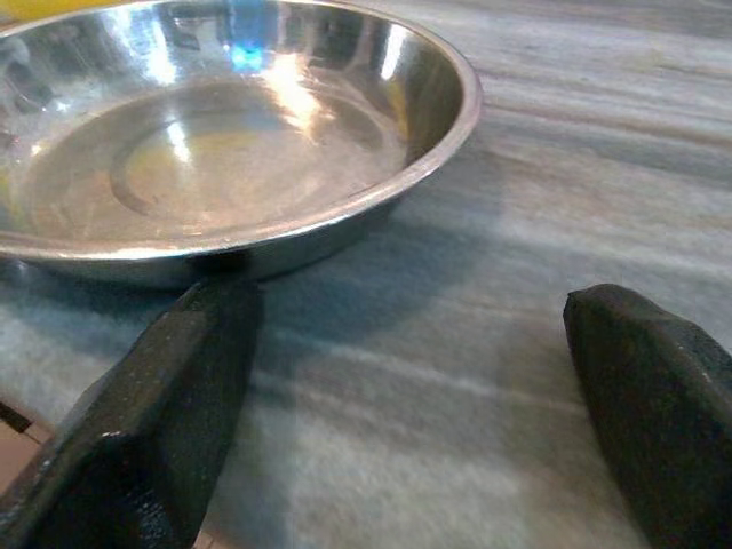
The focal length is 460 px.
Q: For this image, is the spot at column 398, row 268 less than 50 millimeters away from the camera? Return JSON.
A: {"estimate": false}
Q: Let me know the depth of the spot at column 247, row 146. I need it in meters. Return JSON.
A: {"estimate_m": 0.165}
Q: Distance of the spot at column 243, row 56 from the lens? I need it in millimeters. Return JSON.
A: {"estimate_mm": 190}
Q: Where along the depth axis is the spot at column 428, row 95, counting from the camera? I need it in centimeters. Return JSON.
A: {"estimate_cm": 15.2}
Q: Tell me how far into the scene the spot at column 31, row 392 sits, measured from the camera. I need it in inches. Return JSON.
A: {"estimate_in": 3.7}
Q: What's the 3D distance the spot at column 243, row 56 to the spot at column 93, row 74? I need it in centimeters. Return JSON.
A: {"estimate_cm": 5.7}
